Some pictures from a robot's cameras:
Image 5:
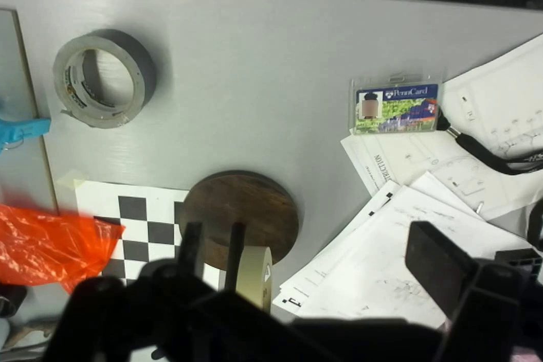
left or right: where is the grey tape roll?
Left
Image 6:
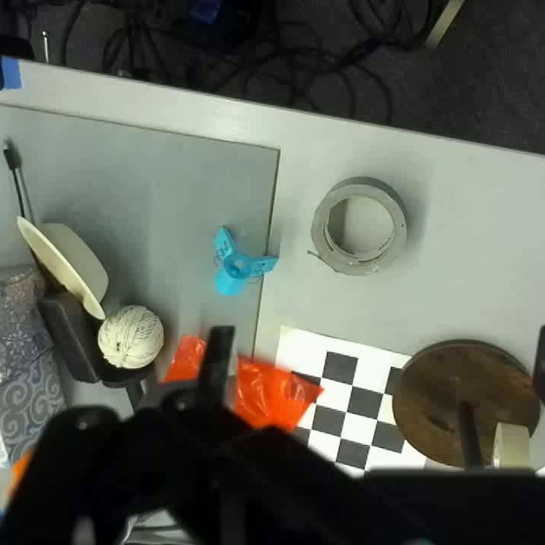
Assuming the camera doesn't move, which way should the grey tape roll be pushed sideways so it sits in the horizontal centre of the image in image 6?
Left
